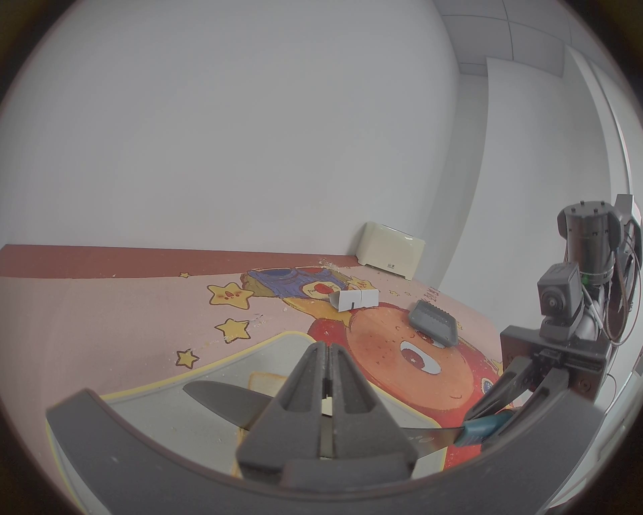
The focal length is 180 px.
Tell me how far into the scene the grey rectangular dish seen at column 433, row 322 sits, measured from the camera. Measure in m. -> 0.318m, roughly.
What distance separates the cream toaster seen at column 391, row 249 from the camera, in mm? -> Maybe 598mm.
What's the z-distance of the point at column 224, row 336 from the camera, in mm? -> The camera is 149mm from the point at column 224, row 336.
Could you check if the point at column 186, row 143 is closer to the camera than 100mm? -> No.
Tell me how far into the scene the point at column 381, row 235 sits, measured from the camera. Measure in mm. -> Roughly 590mm from the viewpoint.
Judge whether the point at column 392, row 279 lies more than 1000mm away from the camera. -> No.
